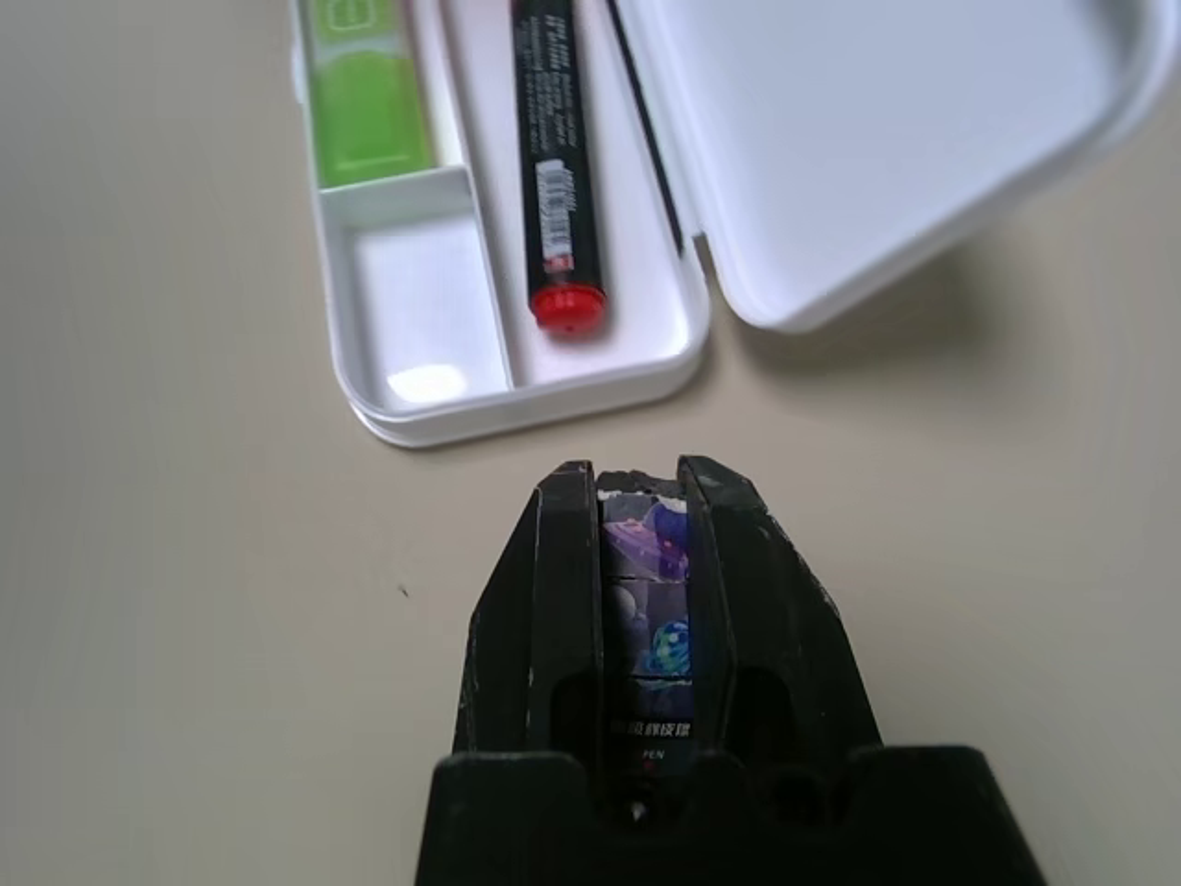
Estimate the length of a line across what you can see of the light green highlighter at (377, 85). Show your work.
Physical span ≈ 2.6 cm
Opposite edges: (312, 94), (416, 80)
Span in the image = √((416 − 312)² + (94 − 80)²) = 105 px
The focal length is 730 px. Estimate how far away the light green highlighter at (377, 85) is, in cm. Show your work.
Distance from the camera = focal length × physical span / span in the image = 730 × 2.6 / 105 = 18.1 cm
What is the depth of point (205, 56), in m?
0.198
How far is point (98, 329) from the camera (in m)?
0.176
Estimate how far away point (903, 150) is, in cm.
12.6
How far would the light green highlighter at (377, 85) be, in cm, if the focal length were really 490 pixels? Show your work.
Distance from the camera = focal length × physical span / span in the image = 490 × 2.6 / 105 = 12.1 cm
